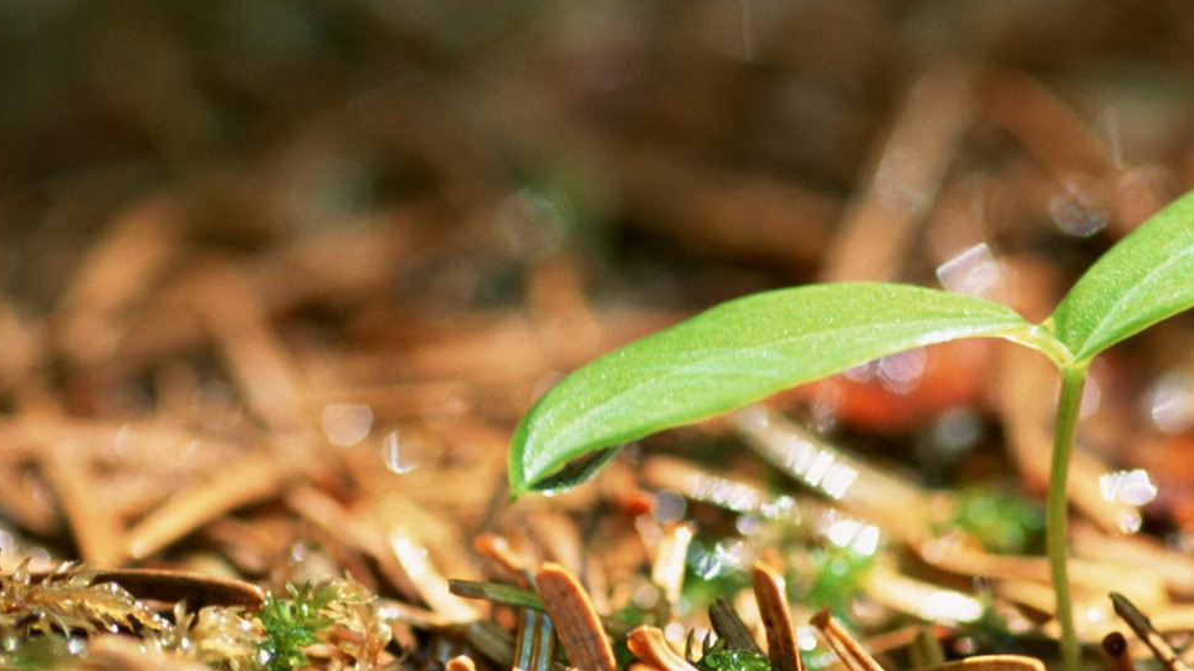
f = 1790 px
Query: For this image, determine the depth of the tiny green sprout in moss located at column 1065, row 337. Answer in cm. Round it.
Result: 8 cm.
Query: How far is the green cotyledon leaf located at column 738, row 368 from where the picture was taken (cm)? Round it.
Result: 7 cm.
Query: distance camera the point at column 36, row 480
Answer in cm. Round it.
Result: 11 cm.
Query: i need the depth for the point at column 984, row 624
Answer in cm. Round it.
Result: 10 cm.
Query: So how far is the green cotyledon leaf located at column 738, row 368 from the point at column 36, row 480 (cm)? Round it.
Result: 5 cm.
